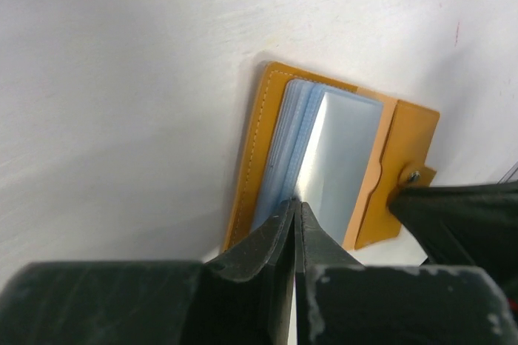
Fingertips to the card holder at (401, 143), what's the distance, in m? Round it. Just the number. 0.10
